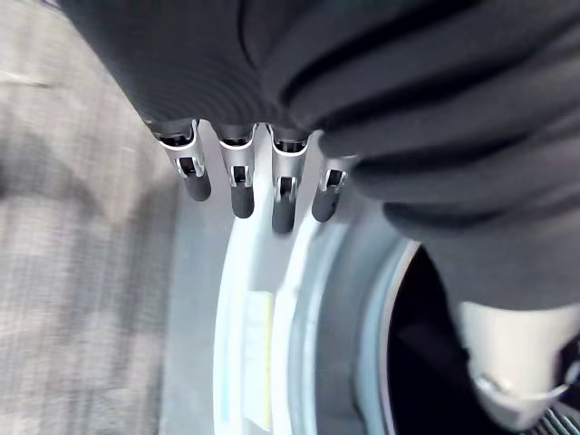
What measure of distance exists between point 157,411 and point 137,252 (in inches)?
8.71

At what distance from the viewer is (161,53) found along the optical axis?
0.200ft

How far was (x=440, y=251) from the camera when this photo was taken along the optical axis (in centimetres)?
8.5

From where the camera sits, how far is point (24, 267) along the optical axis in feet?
1.043

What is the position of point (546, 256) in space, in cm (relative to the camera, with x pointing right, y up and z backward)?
(7.1, -0.9, -7.7)

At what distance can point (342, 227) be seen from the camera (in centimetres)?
20.2

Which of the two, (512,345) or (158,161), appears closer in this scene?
(512,345)

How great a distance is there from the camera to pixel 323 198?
14.8 cm

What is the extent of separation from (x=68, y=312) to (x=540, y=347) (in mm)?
449

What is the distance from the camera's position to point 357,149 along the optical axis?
0.068m

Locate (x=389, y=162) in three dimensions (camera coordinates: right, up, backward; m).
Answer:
(0.024, 0.016, -0.071)

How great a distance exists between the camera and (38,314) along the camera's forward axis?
0.321 m

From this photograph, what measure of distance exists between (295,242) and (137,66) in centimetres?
16.3

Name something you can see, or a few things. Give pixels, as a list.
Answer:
- pale door ring (254, 344)

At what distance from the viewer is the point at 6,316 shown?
0.306 m

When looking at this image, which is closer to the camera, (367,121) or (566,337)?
(367,121)

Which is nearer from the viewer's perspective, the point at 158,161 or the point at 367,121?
the point at 367,121

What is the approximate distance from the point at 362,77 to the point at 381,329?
0.609 ft
